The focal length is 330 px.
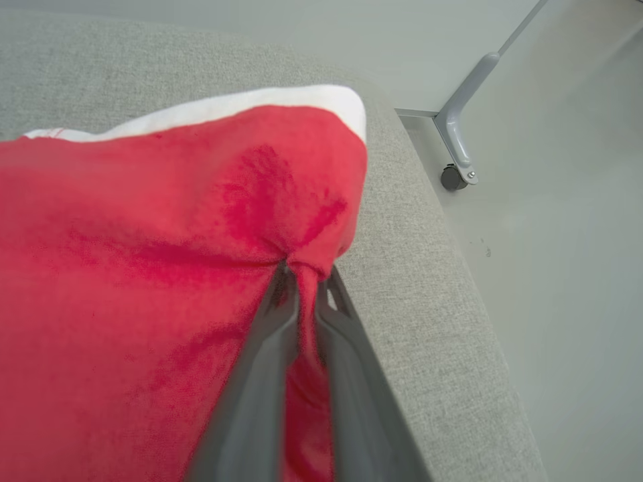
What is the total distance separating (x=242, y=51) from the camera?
25.5 cm

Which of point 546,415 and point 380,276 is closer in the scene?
point 380,276

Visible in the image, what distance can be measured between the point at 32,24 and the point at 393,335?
290 millimetres

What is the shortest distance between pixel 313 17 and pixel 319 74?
1.096ft

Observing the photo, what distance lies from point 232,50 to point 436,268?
221mm

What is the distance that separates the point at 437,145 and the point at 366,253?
694 millimetres

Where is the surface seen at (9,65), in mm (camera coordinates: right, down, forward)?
(-175, -99, 163)

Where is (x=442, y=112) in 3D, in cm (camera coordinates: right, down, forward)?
(29.3, -31.4, 82.9)

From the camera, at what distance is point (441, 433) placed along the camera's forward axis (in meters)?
0.150

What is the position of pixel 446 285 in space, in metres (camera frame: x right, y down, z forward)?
(0.075, 0.027, 0.207)

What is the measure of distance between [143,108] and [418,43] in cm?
61.1

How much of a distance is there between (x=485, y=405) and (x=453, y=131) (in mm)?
770

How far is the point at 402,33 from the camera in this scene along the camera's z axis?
60.5 cm

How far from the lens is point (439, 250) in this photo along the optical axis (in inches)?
8.67

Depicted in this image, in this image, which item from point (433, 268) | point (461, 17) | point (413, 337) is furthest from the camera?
point (461, 17)

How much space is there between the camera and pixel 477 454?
0.497ft

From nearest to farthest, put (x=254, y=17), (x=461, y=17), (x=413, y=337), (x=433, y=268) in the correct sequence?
(x=413, y=337)
(x=433, y=268)
(x=254, y=17)
(x=461, y=17)

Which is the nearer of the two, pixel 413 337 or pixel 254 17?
pixel 413 337

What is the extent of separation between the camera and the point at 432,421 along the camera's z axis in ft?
0.493

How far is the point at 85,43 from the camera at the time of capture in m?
0.192

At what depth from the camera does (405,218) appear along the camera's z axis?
224mm

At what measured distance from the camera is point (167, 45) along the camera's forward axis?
22.2cm

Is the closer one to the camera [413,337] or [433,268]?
[413,337]
